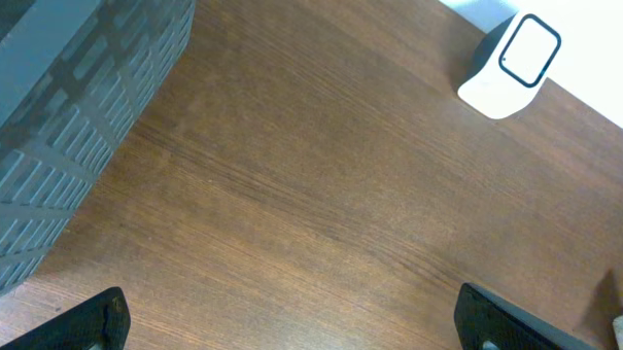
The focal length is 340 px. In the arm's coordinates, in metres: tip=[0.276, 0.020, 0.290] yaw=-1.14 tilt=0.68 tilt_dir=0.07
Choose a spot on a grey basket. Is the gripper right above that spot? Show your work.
Grey basket: pixel (65, 78)
Going straight down, the gripper lands at: (219, 258)
Gap right in the picture ≈ -0.093 m
Gap up in the picture ≈ 0.094 m
Picture right, in the arm's axes = (cos(yaw), sin(yaw)) = (cos(-1.14), sin(-1.14)) = (0.418, -0.909)
Picture up, in the arm's axes = (-sin(yaw), cos(yaw)) = (0.909, 0.418)
Move = gap right * picture right + gap up * picture up = -0.093 * (0.418, -0.909) + 0.094 * (0.909, 0.418) = (0.047, 0.124) m
New position = tip + move = (0.276, 0.020) + (0.047, 0.124) = (0.323, 0.144) m
Length of the move = sqrt(0.047^2 + 0.124^2) = 0.133 m
Lined up (within 0.02 m)? 0.133 >= 0.02, so no
